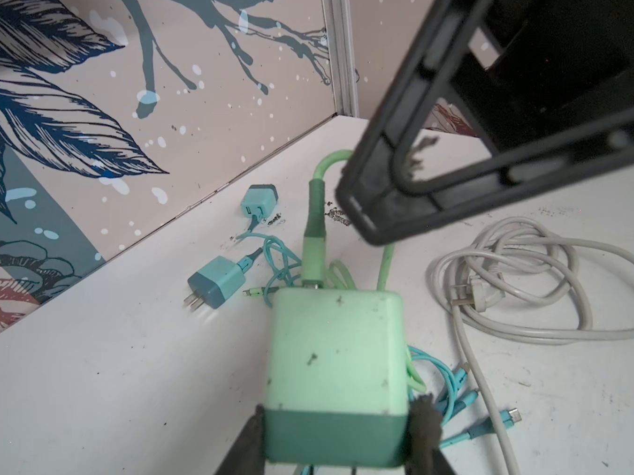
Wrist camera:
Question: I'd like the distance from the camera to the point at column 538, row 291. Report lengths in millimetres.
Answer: Roughly 293 mm

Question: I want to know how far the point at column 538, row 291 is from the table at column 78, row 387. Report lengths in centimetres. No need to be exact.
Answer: Roughly 44 cm

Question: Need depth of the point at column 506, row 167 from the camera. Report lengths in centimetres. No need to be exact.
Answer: Roughly 6 cm

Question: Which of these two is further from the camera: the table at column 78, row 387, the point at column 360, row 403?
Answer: The table at column 78, row 387

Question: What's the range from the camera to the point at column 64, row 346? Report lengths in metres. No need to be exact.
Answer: Roughly 0.34 m

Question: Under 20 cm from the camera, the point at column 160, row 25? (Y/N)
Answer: N

